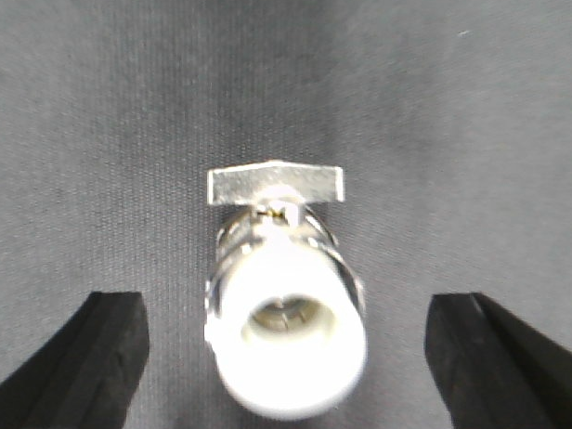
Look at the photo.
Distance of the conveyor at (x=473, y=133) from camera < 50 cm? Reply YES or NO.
YES

